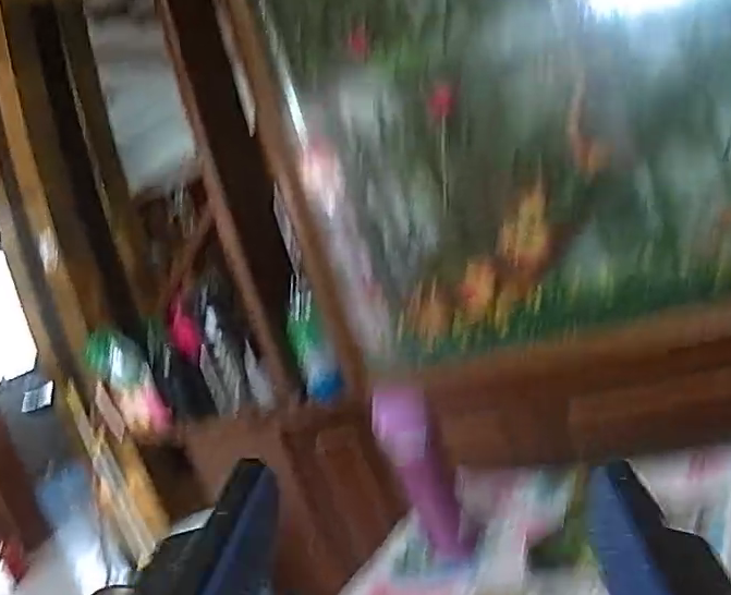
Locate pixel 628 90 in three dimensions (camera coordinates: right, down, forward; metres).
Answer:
(0.584, -0.469, 1.380)

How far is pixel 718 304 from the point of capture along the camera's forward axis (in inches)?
53.97

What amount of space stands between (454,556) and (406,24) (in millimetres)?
1268

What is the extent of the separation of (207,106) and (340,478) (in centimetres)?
113.3

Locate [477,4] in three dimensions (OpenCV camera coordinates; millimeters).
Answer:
(256, -699, 1479)

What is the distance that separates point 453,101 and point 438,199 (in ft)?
0.816

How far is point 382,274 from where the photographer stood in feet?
5.879

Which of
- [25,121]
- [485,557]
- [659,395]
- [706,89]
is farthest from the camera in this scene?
[25,121]

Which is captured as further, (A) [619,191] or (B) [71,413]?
(B) [71,413]

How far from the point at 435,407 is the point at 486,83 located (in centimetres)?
81.9

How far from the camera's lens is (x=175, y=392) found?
6.500ft

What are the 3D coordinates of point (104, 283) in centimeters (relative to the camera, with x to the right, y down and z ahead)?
(-96.4, -4.9, 234.0)

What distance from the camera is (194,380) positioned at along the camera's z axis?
80.20 inches

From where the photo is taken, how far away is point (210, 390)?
208.3cm

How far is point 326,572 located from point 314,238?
3.220ft

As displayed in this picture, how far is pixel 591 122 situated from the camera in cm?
143.9

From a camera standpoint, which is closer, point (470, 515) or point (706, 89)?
point (470, 515)

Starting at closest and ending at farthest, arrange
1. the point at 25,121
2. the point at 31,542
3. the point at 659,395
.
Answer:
the point at 659,395
the point at 25,121
the point at 31,542

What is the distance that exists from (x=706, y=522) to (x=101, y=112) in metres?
2.488

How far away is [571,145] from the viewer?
4.838 ft

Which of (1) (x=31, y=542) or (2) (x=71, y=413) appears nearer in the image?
(2) (x=71, y=413)

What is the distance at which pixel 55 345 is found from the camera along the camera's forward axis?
2.373 m

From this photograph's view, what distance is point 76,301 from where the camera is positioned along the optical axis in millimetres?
2229
